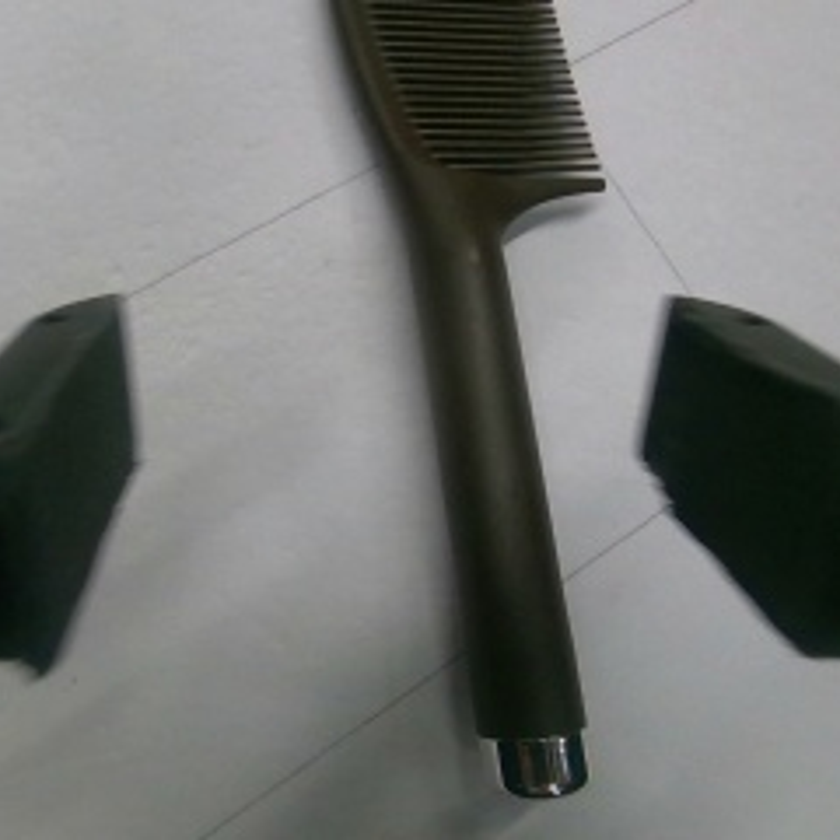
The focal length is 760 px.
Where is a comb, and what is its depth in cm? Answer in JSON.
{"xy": [460, 61], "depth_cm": 16.4}
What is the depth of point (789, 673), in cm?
15.1
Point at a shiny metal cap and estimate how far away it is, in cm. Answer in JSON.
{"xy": [540, 764], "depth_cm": 12.9}
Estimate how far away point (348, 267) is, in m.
0.156
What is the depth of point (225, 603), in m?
0.141
